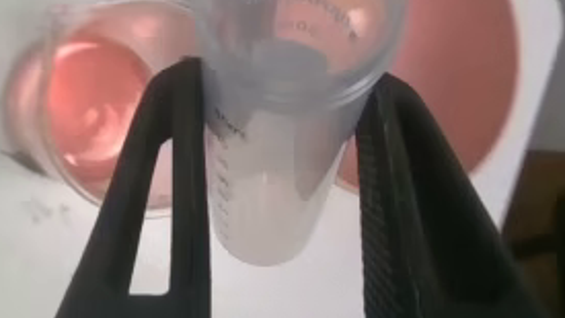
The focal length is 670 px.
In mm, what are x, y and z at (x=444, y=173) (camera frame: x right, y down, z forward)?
(23, 2, 99)

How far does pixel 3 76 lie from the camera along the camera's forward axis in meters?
0.303

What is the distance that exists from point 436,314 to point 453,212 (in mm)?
18

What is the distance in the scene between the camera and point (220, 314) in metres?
0.364

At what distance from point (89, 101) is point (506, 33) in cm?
22.0

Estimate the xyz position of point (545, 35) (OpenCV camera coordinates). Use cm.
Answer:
(18.2, -8.7, 47.8)

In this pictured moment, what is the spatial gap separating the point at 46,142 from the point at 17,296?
0.074 meters

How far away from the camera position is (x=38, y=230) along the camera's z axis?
0.315m

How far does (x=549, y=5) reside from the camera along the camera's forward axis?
47.9 centimetres

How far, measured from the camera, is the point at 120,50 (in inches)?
12.90

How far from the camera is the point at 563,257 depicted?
3.518ft

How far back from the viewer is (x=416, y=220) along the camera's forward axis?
0.304 ft

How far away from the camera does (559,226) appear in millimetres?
1089

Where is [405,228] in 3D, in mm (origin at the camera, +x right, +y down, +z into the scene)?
(16, 9, 91)

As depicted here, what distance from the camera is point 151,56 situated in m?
0.337
